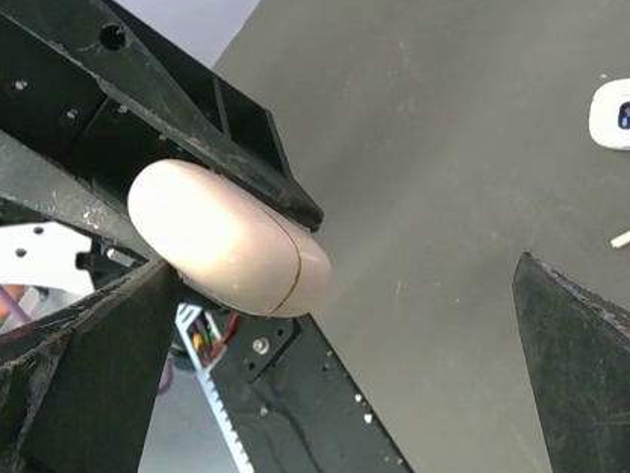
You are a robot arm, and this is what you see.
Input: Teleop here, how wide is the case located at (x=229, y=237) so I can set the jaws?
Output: Around 2.6 cm across.
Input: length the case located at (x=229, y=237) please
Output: Approximately 5.6 cm.
